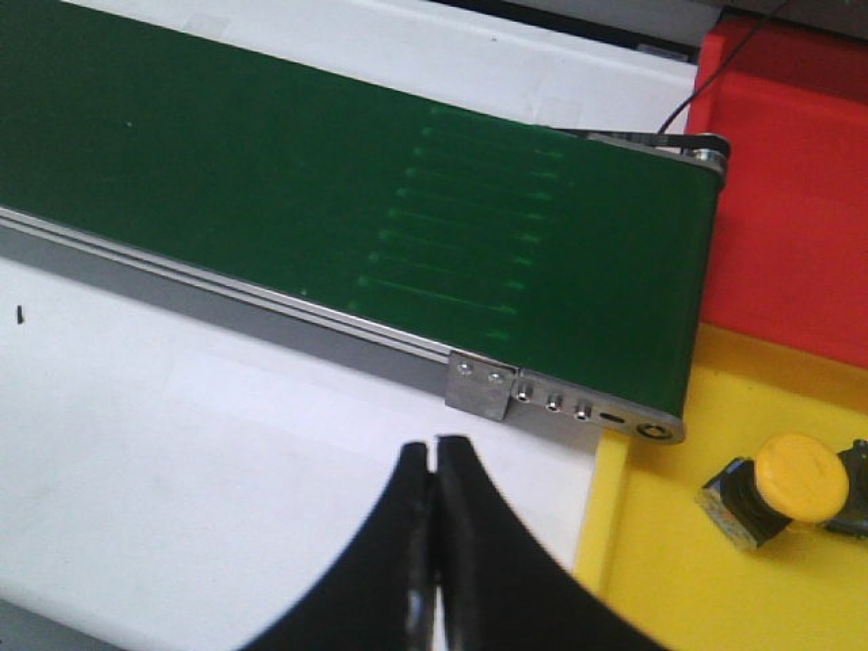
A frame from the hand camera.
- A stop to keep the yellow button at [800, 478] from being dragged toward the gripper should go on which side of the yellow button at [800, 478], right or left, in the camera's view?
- Left.
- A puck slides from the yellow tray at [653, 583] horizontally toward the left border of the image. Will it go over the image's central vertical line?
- Yes.
